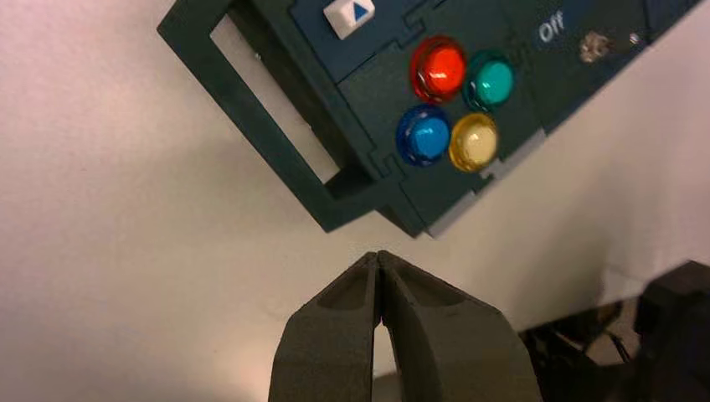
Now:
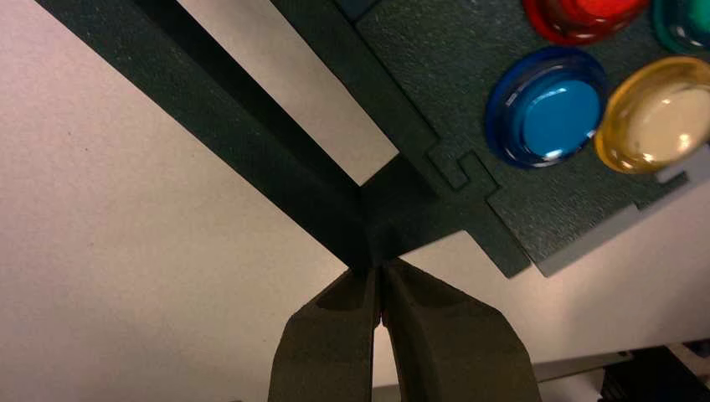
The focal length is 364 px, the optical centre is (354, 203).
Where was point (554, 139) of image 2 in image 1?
[430, 151]
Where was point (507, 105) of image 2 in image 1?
[407, 131]
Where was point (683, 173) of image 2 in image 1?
[491, 174]
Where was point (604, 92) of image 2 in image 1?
[449, 128]
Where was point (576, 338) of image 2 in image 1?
hidden
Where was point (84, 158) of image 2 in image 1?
[82, 176]
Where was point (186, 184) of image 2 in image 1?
[168, 201]
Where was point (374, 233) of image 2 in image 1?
[339, 205]
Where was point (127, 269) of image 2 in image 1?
[95, 281]
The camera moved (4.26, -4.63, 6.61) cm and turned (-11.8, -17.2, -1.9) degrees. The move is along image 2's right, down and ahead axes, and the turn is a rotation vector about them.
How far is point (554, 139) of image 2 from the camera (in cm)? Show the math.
Match in image 1: (430, 151)
Lens distortion: small
Corrected for the turn = (430, 151) rotated by (11.8, 17.2, 1.9) degrees = (568, 64)
Shift in y = 64 − 139 = -75 px
Pixels from centre = 64 − 203 = -139 px
Depth = (focal length × move down − pixels from centre × move ahead) / shift = (364 × (-4.63) − (-139) × 6.61) / (-75) = (-1685.32 − (-918.79)) / (-75) = -766.53 / (-75) = 10.2 cm
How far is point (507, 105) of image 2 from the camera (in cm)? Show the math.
Match in image 1: (407, 131)
Lens distortion: small
Corrected for the turn = (407, 131) rotated by (11.8, 17.2, 1.9) degrees = (541, 40)
Shift in y = 40 − 105 = -65 px
Pixels from centre = 40 − 203 = -163 px
Depth = (focal length × move down − pixels from centre × move ahead) / shift = (364 × (-4.63) − (-163) × 6.61) / (-65) = (-1685.32 − (-1077.43)) / (-65) = -607.89 / (-65) = 9.4 cm
